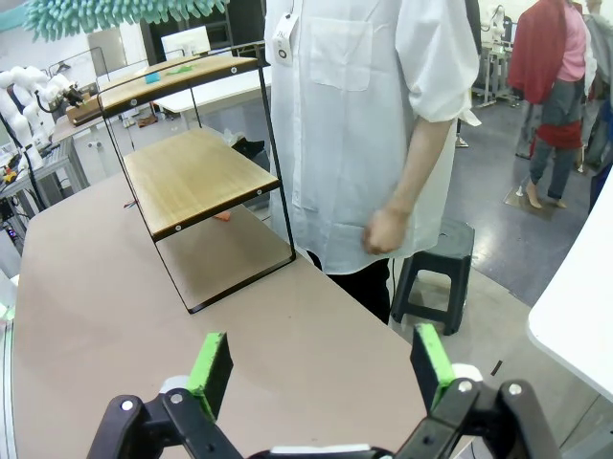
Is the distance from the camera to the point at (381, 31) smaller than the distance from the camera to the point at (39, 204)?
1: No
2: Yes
2

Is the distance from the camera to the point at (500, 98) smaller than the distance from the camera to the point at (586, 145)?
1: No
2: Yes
1

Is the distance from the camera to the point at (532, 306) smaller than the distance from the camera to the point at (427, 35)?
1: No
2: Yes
1

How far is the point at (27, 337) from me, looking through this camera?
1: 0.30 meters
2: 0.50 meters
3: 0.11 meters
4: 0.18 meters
2

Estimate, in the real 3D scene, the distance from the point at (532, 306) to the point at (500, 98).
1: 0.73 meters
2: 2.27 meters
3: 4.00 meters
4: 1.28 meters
3

